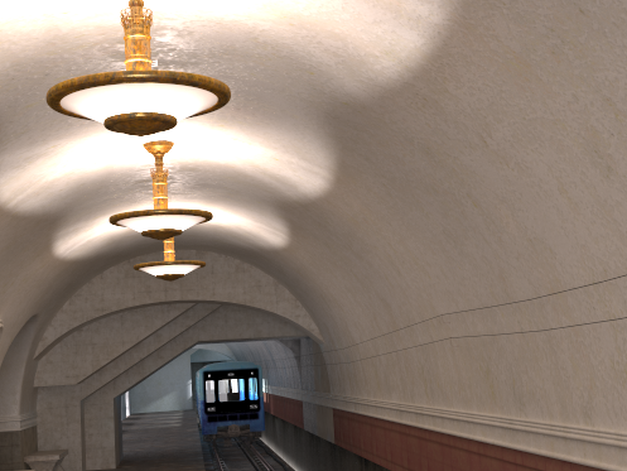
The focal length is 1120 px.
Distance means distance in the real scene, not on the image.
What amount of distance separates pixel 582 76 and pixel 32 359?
630 inches

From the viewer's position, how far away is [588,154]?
19.7 ft

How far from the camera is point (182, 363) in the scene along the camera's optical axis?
57769 mm

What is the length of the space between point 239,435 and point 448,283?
30463mm

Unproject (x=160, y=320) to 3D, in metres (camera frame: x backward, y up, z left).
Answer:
(-21.15, -1.59, 2.88)

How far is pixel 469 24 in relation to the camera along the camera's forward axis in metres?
5.81

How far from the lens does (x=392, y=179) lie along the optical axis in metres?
9.40

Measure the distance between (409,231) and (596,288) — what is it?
11.7ft

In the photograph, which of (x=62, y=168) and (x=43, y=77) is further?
(x=62, y=168)

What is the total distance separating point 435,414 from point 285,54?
18.8 feet

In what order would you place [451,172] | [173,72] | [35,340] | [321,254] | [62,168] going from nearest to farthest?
[173,72] → [451,172] → [62,168] → [321,254] → [35,340]

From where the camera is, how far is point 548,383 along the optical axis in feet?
27.3

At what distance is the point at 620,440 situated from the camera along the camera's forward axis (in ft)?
22.9

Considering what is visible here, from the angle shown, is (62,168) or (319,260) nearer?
(62,168)

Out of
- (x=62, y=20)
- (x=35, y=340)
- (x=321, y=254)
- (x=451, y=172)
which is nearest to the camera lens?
(x=62, y=20)

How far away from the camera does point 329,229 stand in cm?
1305

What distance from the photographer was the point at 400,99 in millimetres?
7508

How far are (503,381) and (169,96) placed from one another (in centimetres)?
472

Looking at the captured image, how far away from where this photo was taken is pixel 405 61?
6.82 metres

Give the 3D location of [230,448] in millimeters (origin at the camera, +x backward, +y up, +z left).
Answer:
(-43117, -8168, 3195)

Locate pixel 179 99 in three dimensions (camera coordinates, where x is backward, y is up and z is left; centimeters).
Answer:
(-595, 73, 71)

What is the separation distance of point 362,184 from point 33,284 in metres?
7.35

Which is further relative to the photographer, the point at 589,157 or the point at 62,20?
the point at 62,20
